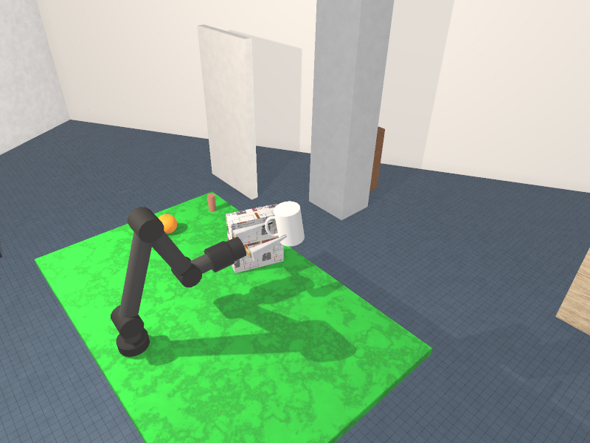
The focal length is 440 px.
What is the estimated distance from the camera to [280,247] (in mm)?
1459

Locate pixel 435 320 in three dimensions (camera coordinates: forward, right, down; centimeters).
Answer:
(231.6, 74.5, 52.6)

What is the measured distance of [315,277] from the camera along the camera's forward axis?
1.429 metres

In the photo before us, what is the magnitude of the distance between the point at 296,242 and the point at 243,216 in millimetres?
186

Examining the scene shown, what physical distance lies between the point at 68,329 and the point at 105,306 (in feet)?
3.703

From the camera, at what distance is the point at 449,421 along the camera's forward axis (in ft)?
6.058

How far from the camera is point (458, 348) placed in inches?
85.21

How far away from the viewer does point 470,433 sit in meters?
1.802

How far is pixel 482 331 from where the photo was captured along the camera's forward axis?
7.407 feet

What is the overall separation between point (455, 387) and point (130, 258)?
5.258ft

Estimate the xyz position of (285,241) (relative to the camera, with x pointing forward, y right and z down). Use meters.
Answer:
(1.352, -0.029, 0.060)

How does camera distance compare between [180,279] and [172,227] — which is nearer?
[180,279]

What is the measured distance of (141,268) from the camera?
1061mm

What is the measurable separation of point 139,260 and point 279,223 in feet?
1.420

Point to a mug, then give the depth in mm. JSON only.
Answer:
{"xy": [287, 223], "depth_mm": 1308}

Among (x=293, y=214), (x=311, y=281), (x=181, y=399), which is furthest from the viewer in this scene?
(x=311, y=281)

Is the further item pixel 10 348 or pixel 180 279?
pixel 10 348

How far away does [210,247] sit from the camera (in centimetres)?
125.4
